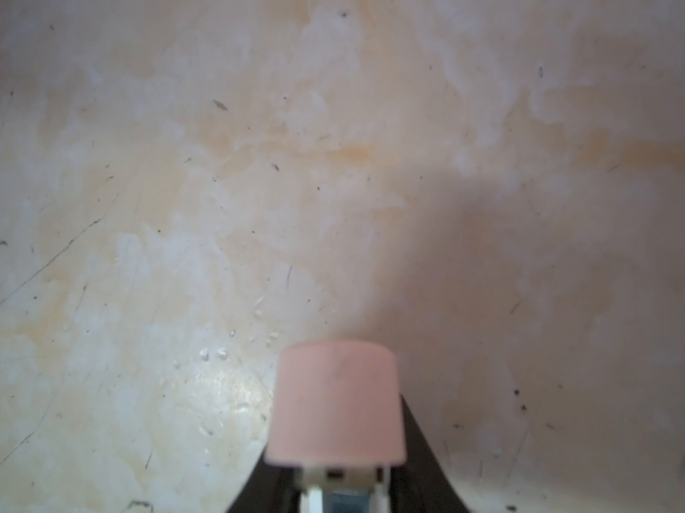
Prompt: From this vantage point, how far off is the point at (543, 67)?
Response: 9.5 cm

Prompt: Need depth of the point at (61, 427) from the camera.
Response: 13.3 cm

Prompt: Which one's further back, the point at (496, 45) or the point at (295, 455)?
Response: the point at (496, 45)

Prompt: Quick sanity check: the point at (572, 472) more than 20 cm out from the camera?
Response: no

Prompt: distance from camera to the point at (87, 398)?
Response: 13.0 cm

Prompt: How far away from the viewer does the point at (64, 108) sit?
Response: 12.8 cm

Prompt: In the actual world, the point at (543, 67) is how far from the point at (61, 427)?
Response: 24.1 cm

